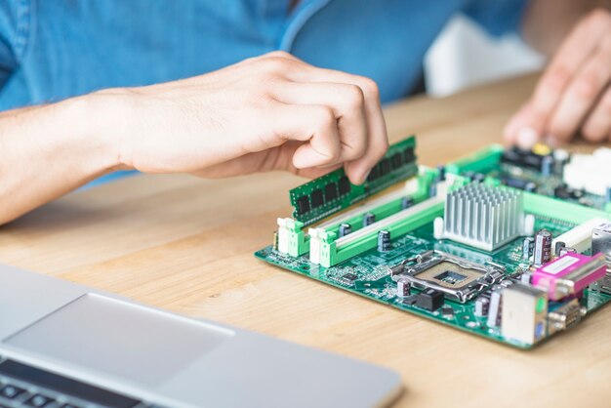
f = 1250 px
Is the white memory slot at (x=387, y=199) nearer the camera than the purple connector, or is it the reverse? Use a full sentence.
Answer:
Measured from the camera, the closer of the white memory slot at (x=387, y=199) and the purple connector is the purple connector.
How far is the capacitor at (x=543, y=247) from where the picture was taken? [cm] Use a full sentence.
Answer:
The range from the camera to the capacitor at (x=543, y=247) is 71.3 cm.
So how much further back is the point at (x=355, y=53) than the point at (x=16, y=350), then? [cm] Use a full sentence.
Answer:
From the camera, the point at (x=355, y=53) is more distant than the point at (x=16, y=350) by 50.2 cm.
I want to know how far the point at (x=16, y=350) is from the capacitor at (x=543, y=247). [cm] Use a full sentence.
Answer:
The vector from the point at (x=16, y=350) to the capacitor at (x=543, y=247) has a length of 29.8 cm.
Does the gap between the lens and the point at (x=95, y=269) exceed 200 cm? (yes/no)
Answer:
No.
Guess how far the point at (x=227, y=150) is from the lens. [cm] Use a full sentence.
Answer:
Seen from the camera, the point at (x=227, y=150) lies at a depth of 75.0 cm.
